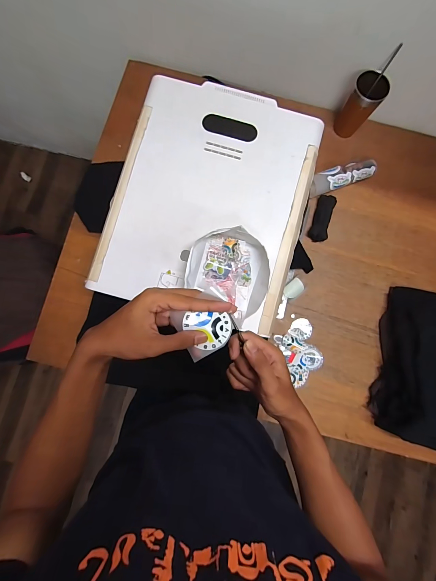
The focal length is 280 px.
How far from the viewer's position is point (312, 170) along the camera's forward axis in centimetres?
61.2

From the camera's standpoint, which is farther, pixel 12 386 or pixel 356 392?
pixel 12 386

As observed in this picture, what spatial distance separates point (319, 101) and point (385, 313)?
63.9cm

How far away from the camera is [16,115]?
1591 mm

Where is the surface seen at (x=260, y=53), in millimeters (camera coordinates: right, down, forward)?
(131, -723, 842)

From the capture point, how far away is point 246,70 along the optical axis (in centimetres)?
89.8

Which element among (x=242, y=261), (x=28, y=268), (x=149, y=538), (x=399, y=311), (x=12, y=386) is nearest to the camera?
(x=149, y=538)

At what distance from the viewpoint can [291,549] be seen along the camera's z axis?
10.65 inches

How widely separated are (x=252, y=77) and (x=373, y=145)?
0.444m

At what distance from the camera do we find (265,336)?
1.884 ft

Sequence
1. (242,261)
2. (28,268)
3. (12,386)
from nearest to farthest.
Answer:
1. (242,261)
2. (28,268)
3. (12,386)

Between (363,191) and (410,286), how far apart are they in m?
0.295

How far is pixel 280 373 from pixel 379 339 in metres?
0.519

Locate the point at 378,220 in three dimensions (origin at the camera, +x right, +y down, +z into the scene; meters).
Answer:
(0.455, -0.198, 0.782)

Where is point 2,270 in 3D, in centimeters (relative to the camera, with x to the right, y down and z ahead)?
(-70.8, -6.5, 90.8)

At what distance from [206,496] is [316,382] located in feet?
1.619

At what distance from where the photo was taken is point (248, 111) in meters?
0.614

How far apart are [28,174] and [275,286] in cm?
172.6

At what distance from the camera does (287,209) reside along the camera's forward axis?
0.593 m

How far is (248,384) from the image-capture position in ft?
1.245

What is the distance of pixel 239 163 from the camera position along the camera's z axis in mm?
600

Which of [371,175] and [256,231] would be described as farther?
[371,175]

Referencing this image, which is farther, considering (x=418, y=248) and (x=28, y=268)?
(x=28, y=268)
